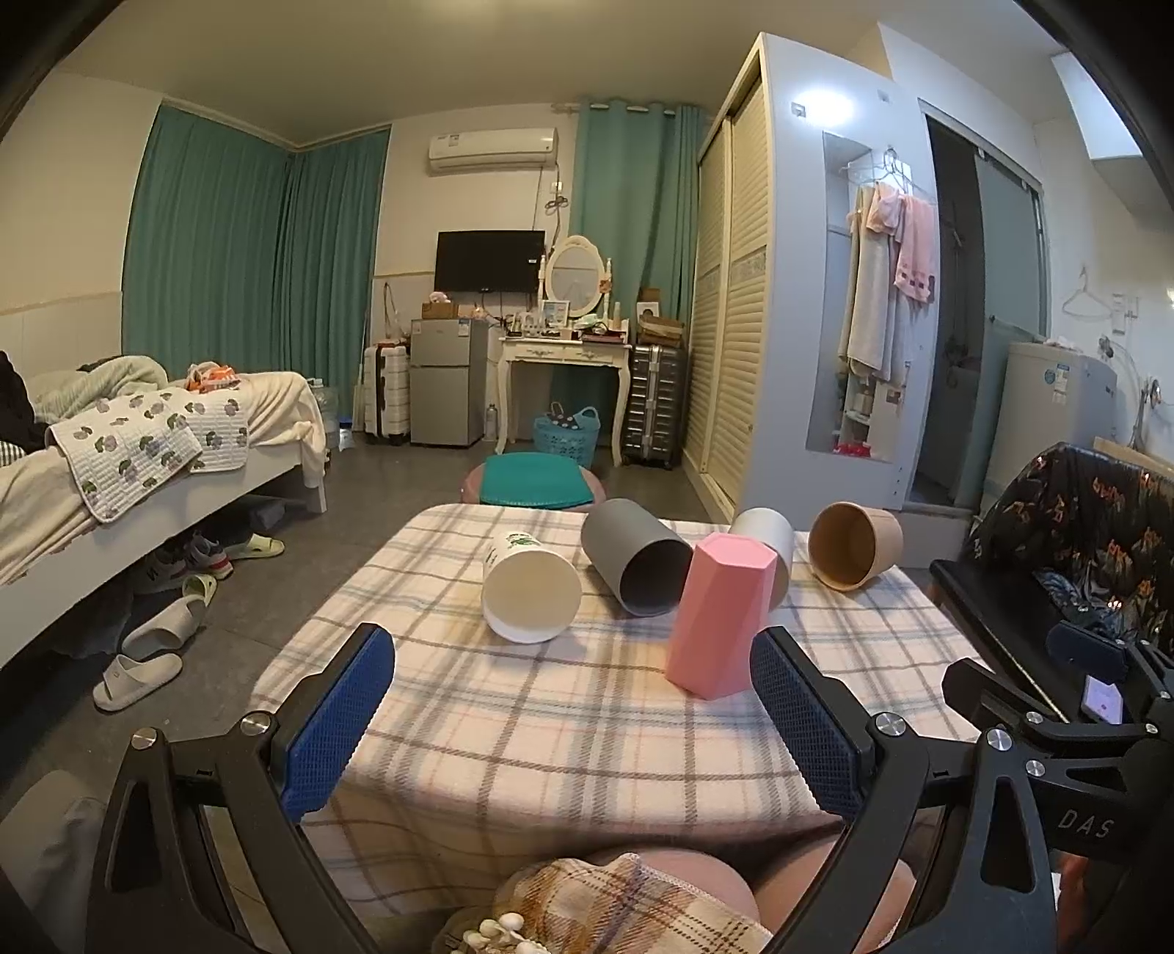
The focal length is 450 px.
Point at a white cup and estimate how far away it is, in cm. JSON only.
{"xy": [532, 591], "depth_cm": 31.2}
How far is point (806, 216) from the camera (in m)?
1.117
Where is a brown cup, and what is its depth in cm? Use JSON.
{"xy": [853, 541], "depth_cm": 45.1}
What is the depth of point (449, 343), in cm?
256.6
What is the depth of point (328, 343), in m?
3.033
